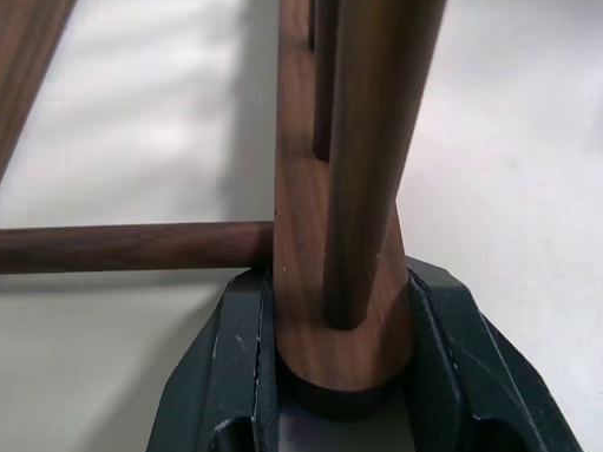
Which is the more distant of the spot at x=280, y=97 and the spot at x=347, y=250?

the spot at x=280, y=97

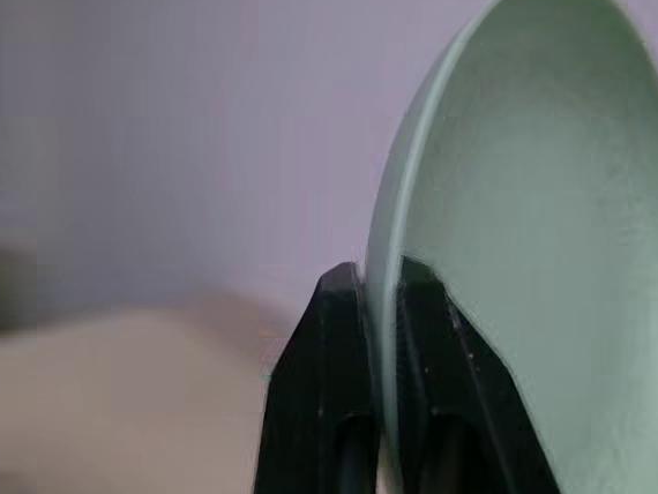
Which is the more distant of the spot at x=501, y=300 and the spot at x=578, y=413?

the spot at x=578, y=413

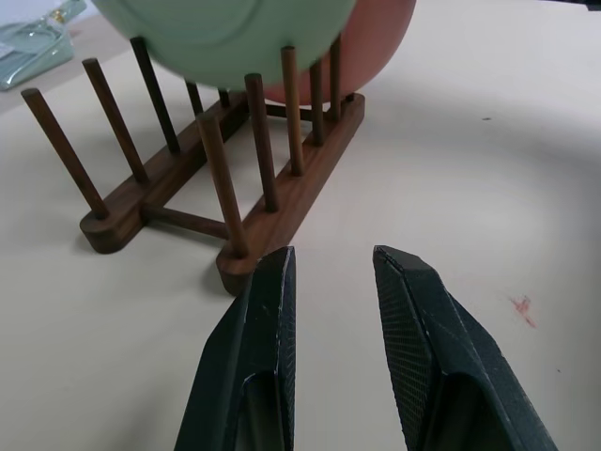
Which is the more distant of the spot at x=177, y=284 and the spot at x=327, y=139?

the spot at x=327, y=139

